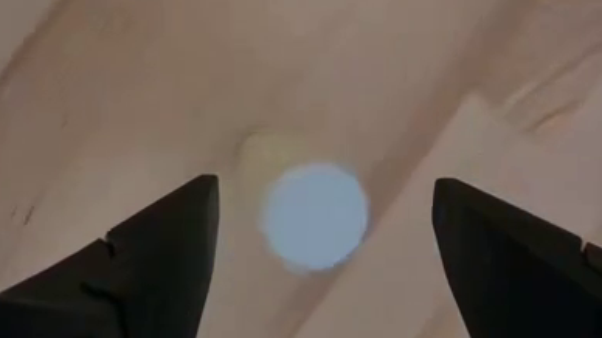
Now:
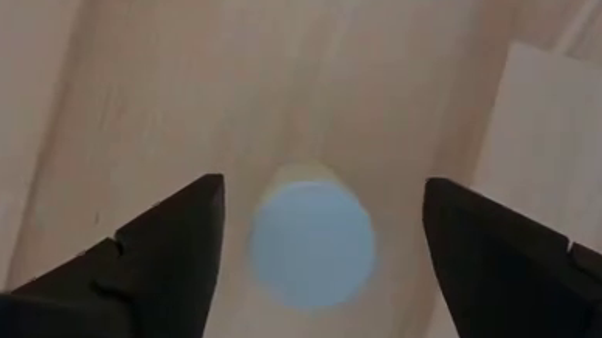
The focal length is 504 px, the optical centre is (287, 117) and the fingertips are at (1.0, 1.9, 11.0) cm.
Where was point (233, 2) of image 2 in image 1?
out of view
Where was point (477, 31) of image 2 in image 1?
[449, 74]
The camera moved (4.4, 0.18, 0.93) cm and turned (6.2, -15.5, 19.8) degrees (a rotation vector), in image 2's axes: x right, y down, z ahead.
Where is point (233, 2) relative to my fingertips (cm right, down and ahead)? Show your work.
In image 1: out of view, so can't triangulate
Depth ≈ 16.6 cm
Right of the camera = (x − centre x) × depth ÷ focal length = (233 − 287) × 16.6 ÷ 504 = -1.8 cm
Down from the camera = (y − centre y) × depth ÷ focal length = (2 − 117) × 16.6 ÷ 504 = -3.8 cm
Offset = (right, down, depth) − fingertips = (-1.8, -3.8, 16.6) − (1.0, 1.9, 11.0) = (-2.8, -5.7, 5.6) cm
If I closed now, would that point be between the fingertips? no
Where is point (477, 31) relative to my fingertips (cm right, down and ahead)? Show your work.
In image 1: (449, 74)
Lens distortion: small
Corrected for the turn = (449, 74) rotated by (-6.2, 15.5, -19.8) degrees = (594, 42)
Parallax in x = 594 − 477 = 117 px
Pixels from centre = 594 − 287 = 307 px
Depth = (focal length × move right − pixels from centre × move ahead) ÷ parallax = (504 × 4.4 − 307 × 0.93) ÷ 117 = (2217.6 − 285.51) ÷ 117 = 1932.09 ÷ 117 = 16.5 cm
Right of the camera = (x − centre x) × depth ÷ focal length = (477 − 287) × 16.5 ÷ 504 = 6.2 cm
Down from the camera = (y − centre y) × depth ÷ focal length = (31 − 117) × 16.5 ÷ 504 = -2.8 cm
Offset = (right, down, depth) − fingertips = (6.2, -2.8, 16.5) − (1.0, 1.9, 11.0) = (5.2, -4.7, 5.5) cm
If I closed now, would that point be between the fingertips? no
